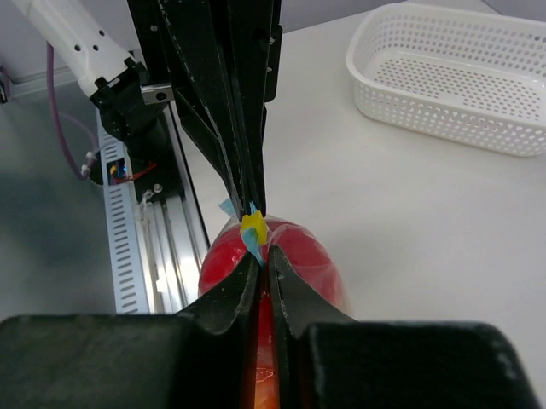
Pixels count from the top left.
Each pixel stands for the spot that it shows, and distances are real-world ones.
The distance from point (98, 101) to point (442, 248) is 47.7 cm.
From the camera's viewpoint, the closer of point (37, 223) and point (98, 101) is point (98, 101).
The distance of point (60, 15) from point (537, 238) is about 63.5 cm.
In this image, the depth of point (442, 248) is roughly 42.8 cm.
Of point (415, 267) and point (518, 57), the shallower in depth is point (415, 267).
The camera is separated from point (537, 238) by 42.6 cm.
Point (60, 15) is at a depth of 36.9 cm.
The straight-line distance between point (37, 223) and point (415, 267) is 53.4 cm.
